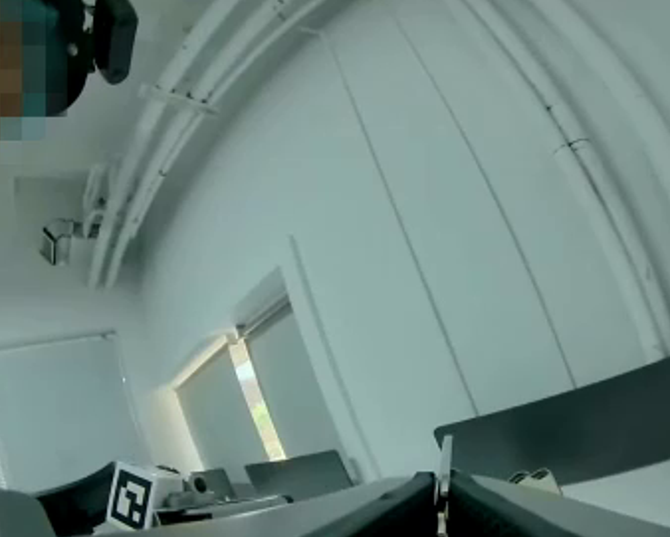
Find the depth of point (482,131). Answer in cm. Roughly is fine.
80 cm
Find the depth of point (345,258). Answer in cm. Roughly is fine.
111 cm
What's the depth of point (653,385) in this frame in cm? Roughly is fine.
35 cm
Range to point (510,54) in cm? Roughly is fine.
71 cm
